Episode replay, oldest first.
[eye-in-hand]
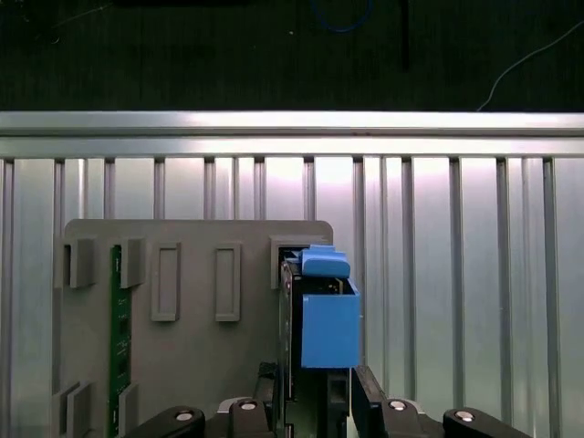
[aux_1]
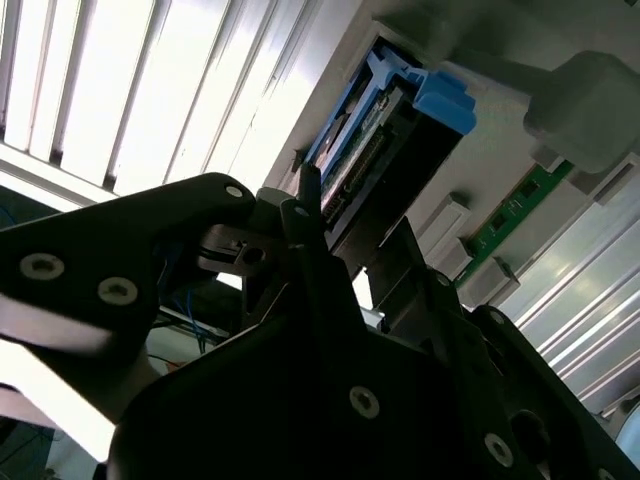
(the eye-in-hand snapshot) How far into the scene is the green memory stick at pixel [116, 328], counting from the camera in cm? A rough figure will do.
25 cm
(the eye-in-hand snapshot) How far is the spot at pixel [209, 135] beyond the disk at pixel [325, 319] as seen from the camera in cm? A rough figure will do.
16 cm
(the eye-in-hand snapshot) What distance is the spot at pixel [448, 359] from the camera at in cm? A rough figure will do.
29 cm
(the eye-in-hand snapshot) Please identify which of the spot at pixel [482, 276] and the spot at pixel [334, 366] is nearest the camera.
The spot at pixel [334, 366]
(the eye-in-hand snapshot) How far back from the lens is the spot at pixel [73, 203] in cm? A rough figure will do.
28 cm
